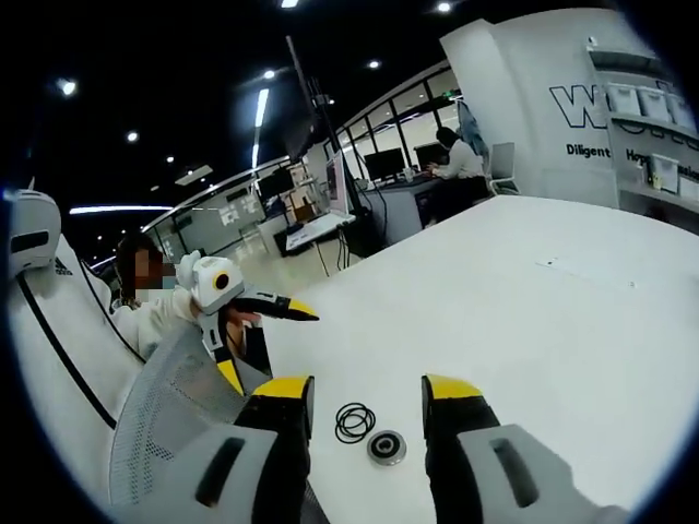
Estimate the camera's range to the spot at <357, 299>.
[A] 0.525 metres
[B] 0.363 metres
[A] 0.525 metres
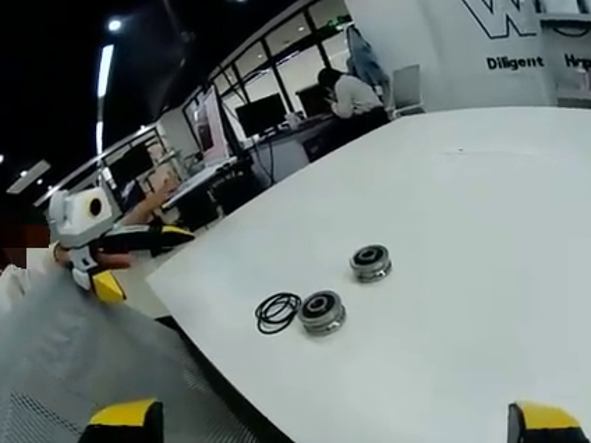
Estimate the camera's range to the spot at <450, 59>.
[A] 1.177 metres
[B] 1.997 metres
[B] 1.997 metres
